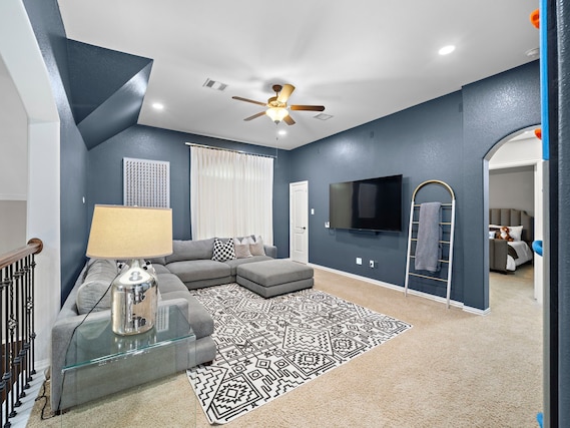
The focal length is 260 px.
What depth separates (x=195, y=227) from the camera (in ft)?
17.2

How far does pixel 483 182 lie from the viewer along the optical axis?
10.5ft

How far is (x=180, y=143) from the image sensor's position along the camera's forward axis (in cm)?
520

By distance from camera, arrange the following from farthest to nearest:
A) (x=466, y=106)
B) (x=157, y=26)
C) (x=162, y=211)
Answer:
(x=466, y=106)
(x=157, y=26)
(x=162, y=211)

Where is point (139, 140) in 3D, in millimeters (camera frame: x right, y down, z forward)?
(-2697, -1358, 4781)

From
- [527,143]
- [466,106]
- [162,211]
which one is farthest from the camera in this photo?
[527,143]

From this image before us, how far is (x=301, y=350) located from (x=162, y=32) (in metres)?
3.16

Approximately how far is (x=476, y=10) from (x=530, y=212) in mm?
6426

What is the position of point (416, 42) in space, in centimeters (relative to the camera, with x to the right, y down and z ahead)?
(127, -166, 253)

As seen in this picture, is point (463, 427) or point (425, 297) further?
point (425, 297)

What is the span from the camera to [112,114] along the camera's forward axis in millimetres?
3305

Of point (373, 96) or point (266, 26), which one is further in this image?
point (373, 96)

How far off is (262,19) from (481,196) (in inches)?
124

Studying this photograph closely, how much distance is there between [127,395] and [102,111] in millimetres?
2978

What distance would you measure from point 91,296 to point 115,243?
81 cm

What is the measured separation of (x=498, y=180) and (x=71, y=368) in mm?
9013

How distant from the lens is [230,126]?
4.90 m

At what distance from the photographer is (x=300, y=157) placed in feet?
21.1

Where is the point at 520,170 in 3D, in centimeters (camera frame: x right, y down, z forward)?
(594, -109, 660)

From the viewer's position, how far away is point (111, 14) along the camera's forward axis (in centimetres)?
213

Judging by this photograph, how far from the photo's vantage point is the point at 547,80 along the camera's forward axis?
0.59 meters

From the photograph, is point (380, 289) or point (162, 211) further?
point (380, 289)

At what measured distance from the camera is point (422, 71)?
10.00ft
